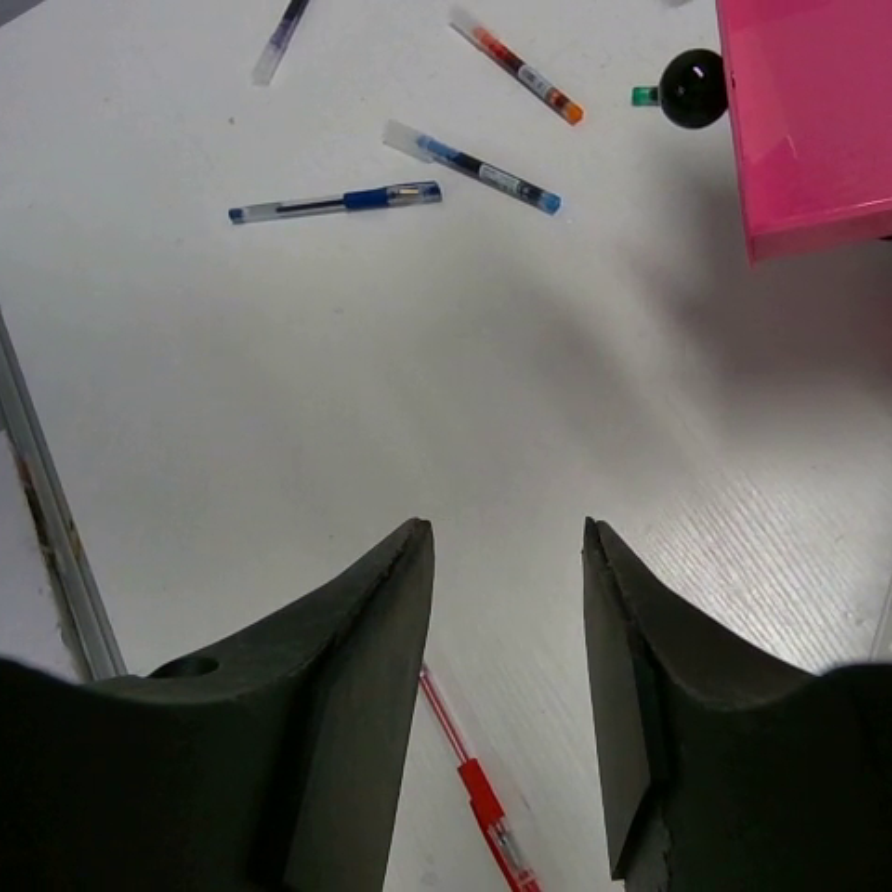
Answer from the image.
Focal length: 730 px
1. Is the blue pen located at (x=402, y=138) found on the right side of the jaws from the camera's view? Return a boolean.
False
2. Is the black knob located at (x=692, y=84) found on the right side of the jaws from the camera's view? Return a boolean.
True
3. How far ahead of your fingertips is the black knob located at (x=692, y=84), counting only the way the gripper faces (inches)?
8.8 inches more.
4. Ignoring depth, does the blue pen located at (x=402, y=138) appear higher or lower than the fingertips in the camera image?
In the camera image, the blue pen located at (x=402, y=138) appears higher than the fingertips.
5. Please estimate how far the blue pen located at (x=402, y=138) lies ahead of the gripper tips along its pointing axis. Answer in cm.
Approximately 39.7 centimeters.
